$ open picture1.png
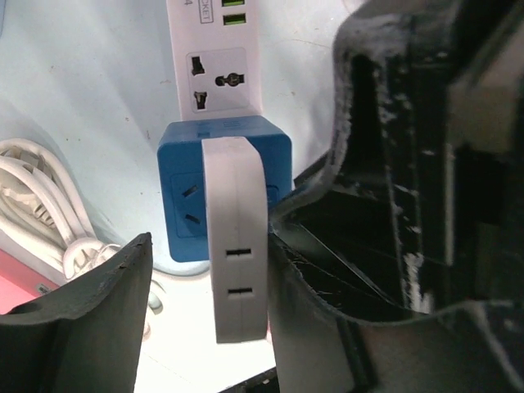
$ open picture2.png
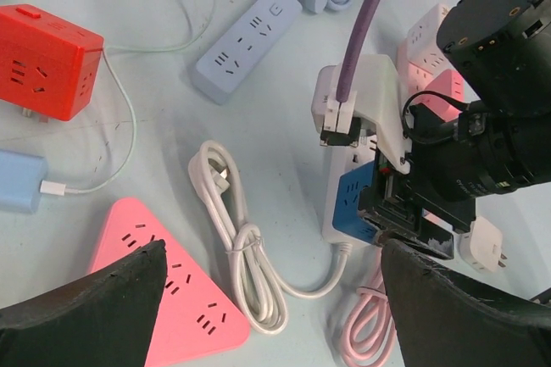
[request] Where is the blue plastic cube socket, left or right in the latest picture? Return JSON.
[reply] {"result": "left"}
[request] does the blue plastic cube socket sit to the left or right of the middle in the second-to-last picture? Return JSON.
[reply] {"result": "left"}
